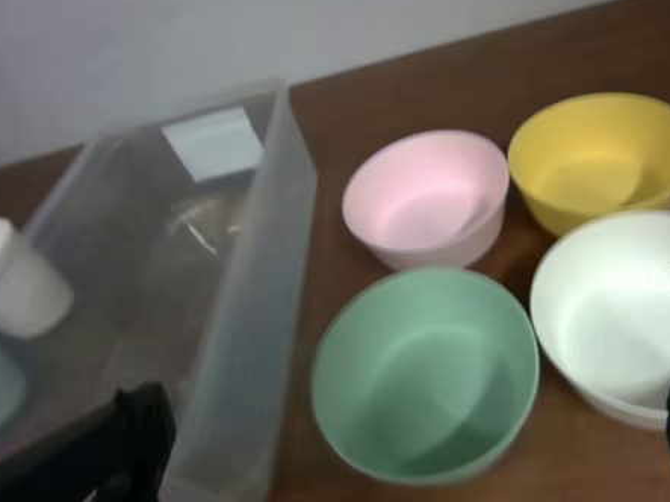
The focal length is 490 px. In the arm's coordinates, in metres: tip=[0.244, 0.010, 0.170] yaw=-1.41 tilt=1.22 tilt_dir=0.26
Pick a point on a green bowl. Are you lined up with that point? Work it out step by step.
Green bowl: at (424, 375)
Going straight down, the gripper lands: below the image
Gap right in the image ≈ -0.040 m
Gap up in the image ≈ 0.104 m
Image right, in the arm's axes = (cos(yaw), sin(yaw)) = (cos(-1.41), sin(-1.41)) = (0.160, -0.987)
Image up, in the arm's axes = (-sin(yaw), cos(yaw)) = (0.987, 0.160)
Move = gap right × image right + gap up × image up = -0.040 × (0.160, -0.987) + 0.104 × (0.987, 0.160) = (0.096, 0.056) m
New position = tip + move = (0.244, 0.010) + (0.096, 0.056) = (0.340, 0.066) m
Distance to move = √(0.096² + 0.056²) = 0.111 m
Lined up (within 0.02 m)? 0.111 ≥ 0.02, so no
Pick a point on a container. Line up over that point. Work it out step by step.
Container: at (666, 298)
Going straight down, the gripper lands: below the image
Gap right in the image ≈ 0.107 m
Gap up in the image ≈ 0.131 m
Image right, in the arm's axes = (cos(yaw), sin(yaw)) = (cos(-1.41), sin(-1.41)) = (0.160, -0.987)
Image up, in the arm's axes = (-sin(yaw), cos(yaw)) = (0.987, 0.160)
Move = gap right × image right + gap up × image up = 0.107 × (0.160, -0.987) + 0.131 × (0.987, 0.160) = (0.146, -0.085) m
New position = tip + move = (0.244, 0.010) + (0.146, -0.085) = (0.390, -0.075) m
Distance to move = √(0.146² + (-0.085)²) = 0.169 m
Lined up before the move (within 0.02 m)? 0.169 ≥ 0.02, so no
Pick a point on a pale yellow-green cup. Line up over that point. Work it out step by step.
Pale yellow-green cup: at (605, 151)
Going straight down, the gripper lands: below the image
Gap right in the image ≈ 0.108 m
Gap up in the image ≈ 0.266 m
Image right, in the arm's axes = (cos(yaw), sin(yaw)) = (cos(-1.41), sin(-1.41)) = (0.160, -0.987)
Image up, in the arm's axes = (-sin(yaw), cos(yaw)) = (0.987, 0.160)
Move = gap right × image right + gap up × image up = 0.108 × (0.160, -0.987) + 0.266 × (0.987, 0.160) = (0.280, -0.064) m
New position = tip + move = (0.244, 0.010) + (0.280, -0.064) = (0.524, -0.054) m
Distance to move = √(0.280² + (-0.064)²) = 0.287 m
Lined up before the move (within 0.02 m)? 0.287 ≥ 0.02, so no
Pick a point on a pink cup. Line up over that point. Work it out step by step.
Pink cup: at (424, 197)
Going straight down, the gripper lands: below the image
Gap right in the image ≈ -0.037 m
Gap up in the image ≈ 0.259 m
Image right, in the arm's axes = (cos(yaw), sin(yaw)) = (cos(-1.41), sin(-1.41)) = (0.160, -0.987)
Image up, in the arm's axes = (-sin(yaw), cos(yaw)) = (0.987, 0.160)
Move = gap right × image right + gap up × image up = -0.037 × (0.160, -0.987) + 0.259 × (0.987, 0.160) = (0.250, 0.078) m
New position = tip + move = (0.244, 0.010) + (0.250, 0.078) = (0.494, 0.088) m
Distance to move = √(0.250² + 0.078²) = 0.262 m
Lined up before the move (within 0.02 m)? 0.262 ≥ 0.02, so no
